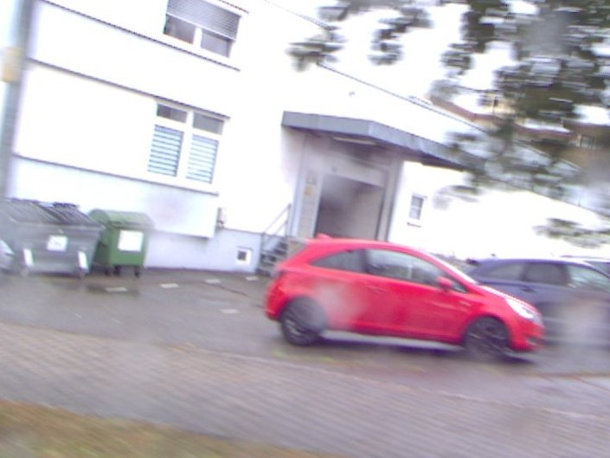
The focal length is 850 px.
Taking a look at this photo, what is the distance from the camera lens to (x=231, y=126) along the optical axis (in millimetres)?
23633

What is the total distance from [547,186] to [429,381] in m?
4.64

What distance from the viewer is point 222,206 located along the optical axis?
23824 millimetres

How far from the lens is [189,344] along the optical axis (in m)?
10.7

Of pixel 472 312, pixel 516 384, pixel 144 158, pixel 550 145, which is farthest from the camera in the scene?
pixel 144 158

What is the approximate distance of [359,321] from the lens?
11558 millimetres

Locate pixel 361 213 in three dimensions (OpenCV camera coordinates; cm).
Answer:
(203, -53, 3033)

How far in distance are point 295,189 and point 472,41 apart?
68.3 ft

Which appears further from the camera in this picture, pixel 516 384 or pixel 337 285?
pixel 337 285

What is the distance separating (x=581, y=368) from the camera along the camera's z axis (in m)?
11.2

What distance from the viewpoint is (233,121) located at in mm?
23646

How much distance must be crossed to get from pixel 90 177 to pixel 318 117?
22.0 ft

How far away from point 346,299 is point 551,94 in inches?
285

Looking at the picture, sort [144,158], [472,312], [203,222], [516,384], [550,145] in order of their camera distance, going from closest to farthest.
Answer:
[550,145] < [516,384] < [472,312] < [144,158] < [203,222]

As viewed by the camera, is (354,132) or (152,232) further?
(354,132)

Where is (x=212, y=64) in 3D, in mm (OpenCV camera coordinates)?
(-2395, -4123, 22678)

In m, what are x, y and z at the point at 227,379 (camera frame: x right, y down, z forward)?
(-0.74, 1.39, 8.21)

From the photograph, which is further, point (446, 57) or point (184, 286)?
point (184, 286)

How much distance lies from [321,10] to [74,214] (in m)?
17.6

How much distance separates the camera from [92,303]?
15.1m

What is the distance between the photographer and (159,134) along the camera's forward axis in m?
22.1

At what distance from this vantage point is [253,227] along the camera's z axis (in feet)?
81.4

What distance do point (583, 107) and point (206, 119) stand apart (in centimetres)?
2376
